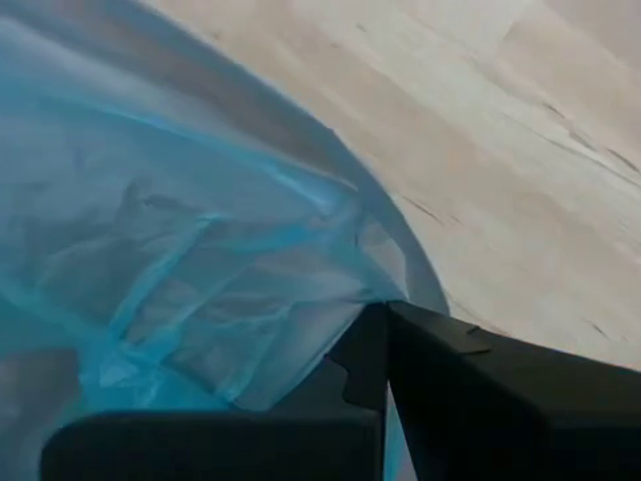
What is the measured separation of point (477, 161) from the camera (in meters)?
0.273

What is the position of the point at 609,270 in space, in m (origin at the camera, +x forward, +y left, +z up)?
(0.273, -0.191, -0.020)

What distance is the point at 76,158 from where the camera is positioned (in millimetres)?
297

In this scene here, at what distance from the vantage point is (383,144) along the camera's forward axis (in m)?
0.279

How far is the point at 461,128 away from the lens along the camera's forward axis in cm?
27.1

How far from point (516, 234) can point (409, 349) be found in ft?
0.757

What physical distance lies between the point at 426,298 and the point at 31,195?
275mm

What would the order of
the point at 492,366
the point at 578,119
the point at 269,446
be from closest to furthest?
the point at 269,446 → the point at 492,366 → the point at 578,119

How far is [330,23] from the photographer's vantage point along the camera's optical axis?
0.889 feet

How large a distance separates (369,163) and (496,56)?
0.333 ft

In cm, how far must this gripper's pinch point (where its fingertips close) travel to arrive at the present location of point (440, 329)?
2.9

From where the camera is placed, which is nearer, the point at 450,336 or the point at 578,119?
the point at 450,336

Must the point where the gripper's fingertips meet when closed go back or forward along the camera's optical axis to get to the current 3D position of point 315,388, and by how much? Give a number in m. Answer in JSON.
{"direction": "back", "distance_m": 0.043}

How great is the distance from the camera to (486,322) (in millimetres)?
288

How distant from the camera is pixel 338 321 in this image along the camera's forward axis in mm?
302

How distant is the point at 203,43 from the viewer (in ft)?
0.928

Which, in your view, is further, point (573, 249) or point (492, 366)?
point (573, 249)

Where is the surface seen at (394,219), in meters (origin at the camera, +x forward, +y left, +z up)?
(0.290, -0.050, 0.014)

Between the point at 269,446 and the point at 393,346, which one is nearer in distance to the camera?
the point at 269,446

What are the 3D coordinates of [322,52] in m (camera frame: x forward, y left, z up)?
(0.274, -0.002, 0.119)

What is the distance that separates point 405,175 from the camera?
28.0cm

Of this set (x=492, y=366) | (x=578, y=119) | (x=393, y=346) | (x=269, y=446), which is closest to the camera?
(x=269, y=446)

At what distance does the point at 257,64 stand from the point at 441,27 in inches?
4.65

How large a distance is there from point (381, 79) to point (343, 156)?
0.054m

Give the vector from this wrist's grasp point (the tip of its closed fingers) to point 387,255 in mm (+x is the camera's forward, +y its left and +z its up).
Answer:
(188, -31, 9)

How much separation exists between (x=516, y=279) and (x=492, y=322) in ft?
0.109

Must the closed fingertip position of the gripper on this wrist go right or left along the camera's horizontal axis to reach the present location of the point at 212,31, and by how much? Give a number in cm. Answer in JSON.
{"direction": "left", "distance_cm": 8.5}
